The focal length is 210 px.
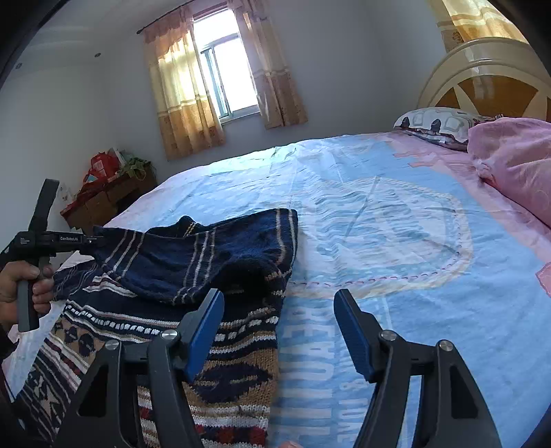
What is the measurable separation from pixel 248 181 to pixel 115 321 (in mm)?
528

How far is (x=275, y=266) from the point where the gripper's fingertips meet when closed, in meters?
0.078

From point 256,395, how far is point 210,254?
0.691 feet

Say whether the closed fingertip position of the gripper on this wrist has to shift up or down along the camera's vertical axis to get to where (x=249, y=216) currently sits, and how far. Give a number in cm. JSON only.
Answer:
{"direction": "up", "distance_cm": 6.9}

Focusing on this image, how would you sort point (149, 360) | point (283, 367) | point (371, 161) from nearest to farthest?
point (149, 360) → point (283, 367) → point (371, 161)

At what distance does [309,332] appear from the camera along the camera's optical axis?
0.170 meters

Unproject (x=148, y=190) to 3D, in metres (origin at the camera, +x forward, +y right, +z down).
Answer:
(2.169, -1.556, -0.553)

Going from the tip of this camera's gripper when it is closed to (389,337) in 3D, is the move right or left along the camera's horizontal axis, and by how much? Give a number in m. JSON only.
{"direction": "right", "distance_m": 0.043}

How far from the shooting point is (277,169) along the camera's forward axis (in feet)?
2.203

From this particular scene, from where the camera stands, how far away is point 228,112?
1905 mm

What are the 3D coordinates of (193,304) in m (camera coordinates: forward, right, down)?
(0.219, -0.096, 0.077)

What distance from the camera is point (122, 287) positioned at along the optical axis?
0.271m

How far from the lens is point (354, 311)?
0.090 meters

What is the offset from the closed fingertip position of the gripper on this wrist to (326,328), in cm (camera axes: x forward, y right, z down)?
(4.0, 4.1, 4.4)

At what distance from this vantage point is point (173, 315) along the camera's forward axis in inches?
8.36

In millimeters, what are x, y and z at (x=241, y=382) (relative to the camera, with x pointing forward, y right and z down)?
(126, -27, 107)

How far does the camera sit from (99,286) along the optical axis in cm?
27.5

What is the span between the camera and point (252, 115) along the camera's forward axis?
1.852 meters

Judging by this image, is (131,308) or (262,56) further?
(262,56)

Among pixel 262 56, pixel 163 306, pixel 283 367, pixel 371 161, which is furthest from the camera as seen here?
pixel 262 56

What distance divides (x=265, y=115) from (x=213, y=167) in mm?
1106

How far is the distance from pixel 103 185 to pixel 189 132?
106.9cm

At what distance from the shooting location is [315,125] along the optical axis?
1825 millimetres

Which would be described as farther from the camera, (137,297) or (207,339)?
(137,297)

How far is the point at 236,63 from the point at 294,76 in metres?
0.638

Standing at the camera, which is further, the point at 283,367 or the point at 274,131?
the point at 274,131

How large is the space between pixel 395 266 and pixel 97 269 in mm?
526
